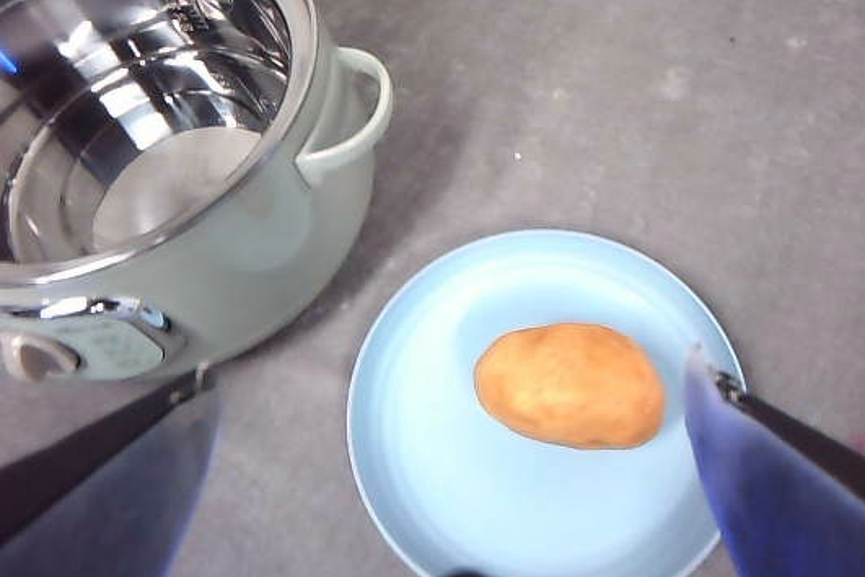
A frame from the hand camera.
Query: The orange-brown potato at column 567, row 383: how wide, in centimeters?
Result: Roughly 5.7 cm
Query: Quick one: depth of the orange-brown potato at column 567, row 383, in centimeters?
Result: Roughly 33.5 cm
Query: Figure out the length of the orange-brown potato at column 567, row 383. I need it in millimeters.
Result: Roughly 87 mm
